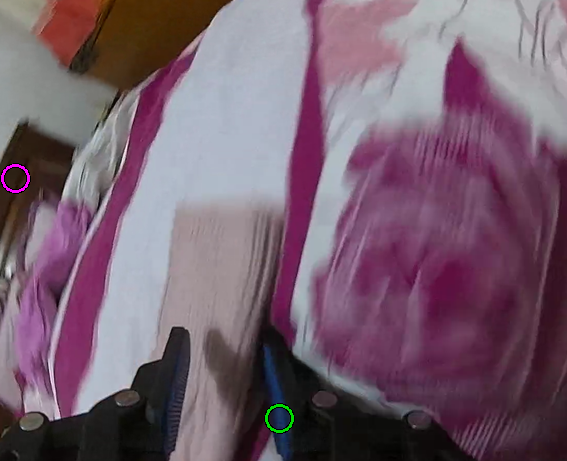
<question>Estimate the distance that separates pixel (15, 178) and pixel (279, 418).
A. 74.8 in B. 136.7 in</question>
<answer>A</answer>
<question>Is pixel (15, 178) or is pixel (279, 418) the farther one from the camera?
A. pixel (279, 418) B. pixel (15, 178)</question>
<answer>B</answer>
